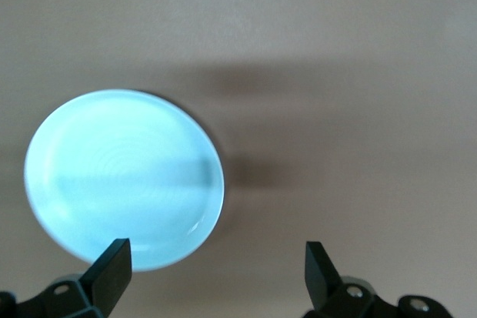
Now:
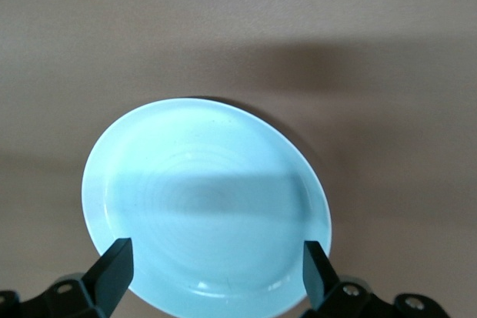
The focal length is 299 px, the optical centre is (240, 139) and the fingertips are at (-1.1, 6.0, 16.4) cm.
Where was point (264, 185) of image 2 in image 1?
[179, 161]
